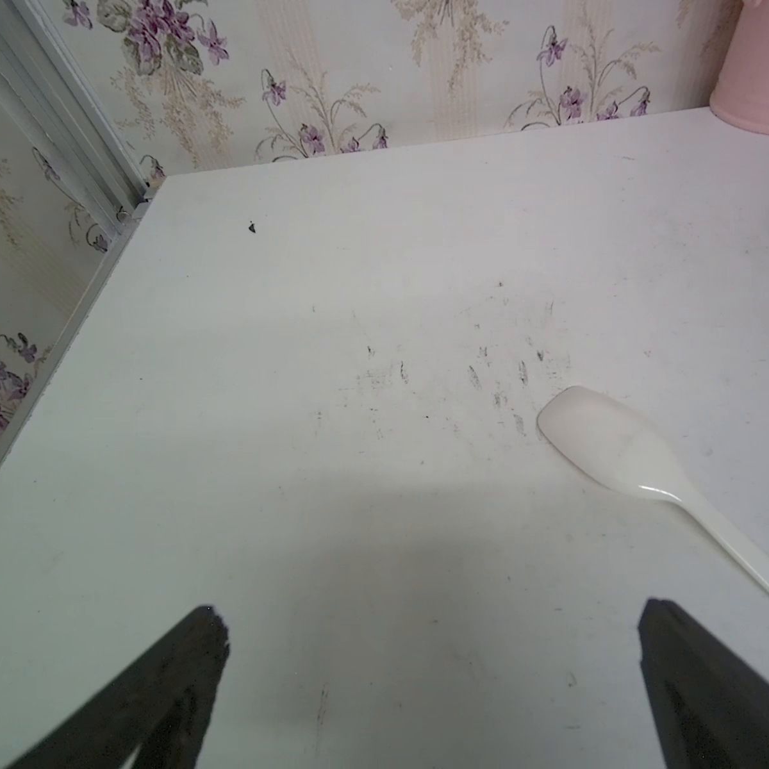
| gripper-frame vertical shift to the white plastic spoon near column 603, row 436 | 2.2cm down |
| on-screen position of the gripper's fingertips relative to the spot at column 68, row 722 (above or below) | above |
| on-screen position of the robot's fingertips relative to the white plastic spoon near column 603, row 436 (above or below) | below |
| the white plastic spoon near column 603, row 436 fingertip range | 12.9cm |
